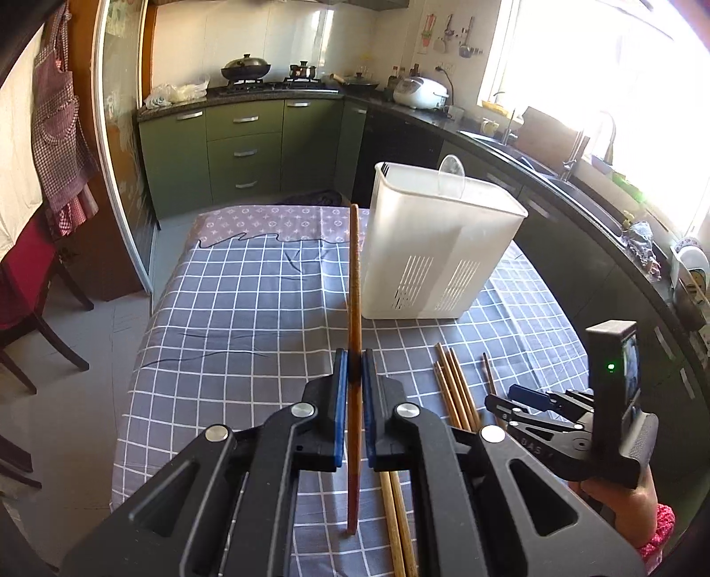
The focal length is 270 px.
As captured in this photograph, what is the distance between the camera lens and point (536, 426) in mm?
159

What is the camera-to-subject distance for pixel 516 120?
1.074 m

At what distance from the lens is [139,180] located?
1081 millimetres

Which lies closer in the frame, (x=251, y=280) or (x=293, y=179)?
(x=251, y=280)

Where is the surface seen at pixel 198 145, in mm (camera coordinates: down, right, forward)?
(-837, -888, 1224)

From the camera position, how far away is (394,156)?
49.64 inches

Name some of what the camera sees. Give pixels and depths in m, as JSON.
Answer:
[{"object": "green kitchen cabinets", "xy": [244, 147], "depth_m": 1.391}, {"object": "checked tablecloth", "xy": [249, 311], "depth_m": 0.288}]

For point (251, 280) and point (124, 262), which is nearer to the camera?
point (251, 280)

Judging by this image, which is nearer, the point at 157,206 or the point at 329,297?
the point at 329,297

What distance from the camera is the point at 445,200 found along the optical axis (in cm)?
19.4

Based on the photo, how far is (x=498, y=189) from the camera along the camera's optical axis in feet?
0.813

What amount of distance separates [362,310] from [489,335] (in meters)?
0.165

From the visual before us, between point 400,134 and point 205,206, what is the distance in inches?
49.65

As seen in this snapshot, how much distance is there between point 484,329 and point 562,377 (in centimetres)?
14.2

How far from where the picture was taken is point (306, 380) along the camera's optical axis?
24.3 cm

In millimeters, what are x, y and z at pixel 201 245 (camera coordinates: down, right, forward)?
(-67, -221, 353)

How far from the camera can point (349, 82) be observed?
1.463m

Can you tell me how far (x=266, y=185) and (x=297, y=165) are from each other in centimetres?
24.8
